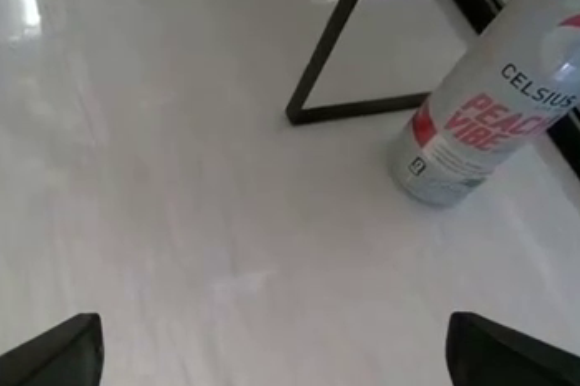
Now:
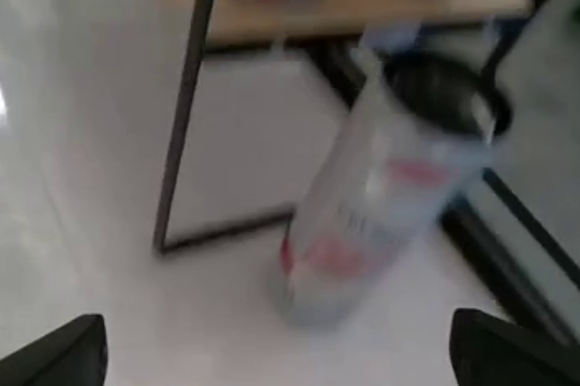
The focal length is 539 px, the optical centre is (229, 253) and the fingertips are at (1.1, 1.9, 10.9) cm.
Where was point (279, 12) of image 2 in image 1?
out of view
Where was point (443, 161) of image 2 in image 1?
out of view
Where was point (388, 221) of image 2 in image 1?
[560, 80]
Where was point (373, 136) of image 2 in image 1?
out of view
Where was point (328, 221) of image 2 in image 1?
[485, 84]
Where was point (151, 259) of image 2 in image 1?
[276, 129]
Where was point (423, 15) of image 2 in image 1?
out of view
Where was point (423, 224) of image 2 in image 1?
out of view
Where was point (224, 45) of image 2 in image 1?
out of view
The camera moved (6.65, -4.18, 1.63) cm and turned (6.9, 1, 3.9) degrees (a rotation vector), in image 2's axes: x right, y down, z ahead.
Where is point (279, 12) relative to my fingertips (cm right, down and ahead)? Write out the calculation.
In image 1: out of view, so can't triangulate
Depth ≈ 22.0 cm
Right of the camera = (x − centre x) × depth / focal length = (279 − 229) × 22.0 / 539 = 2.0 cm
Down from the camera = (y − centre y) × depth / focal length = (12 − 253) × 22.0 / 539 = -9.8 cm
From the fingertips = (right, down, depth) − fingertips = (2.0, -9.8, 22.0) − (1.1, 1.9, 10.9) = (0.9, -11.7, 11.1) cm
Is that point where the fingertips would close? no
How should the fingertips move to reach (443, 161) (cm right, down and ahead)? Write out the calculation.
In image 1: out of view, so can't triangulate
Depth ≈ 19.5 cm
Right of the camera = (x − centre x) × depth / focal length = (443 − 229) × 19.5 / 539 = 7.7 cm
Down from the camera = (y − centre y) × depth / focal length = (161 − 253) × 19.5 / 539 = -3.3 cm
From the fingertips = (right, down, depth) − fingertips = (7.7, -3.3, 19.5) − (1.1, 1.9, 10.9) = (6.6, -5.2, 8.6) cm
Is that point where the fingertips would close? no
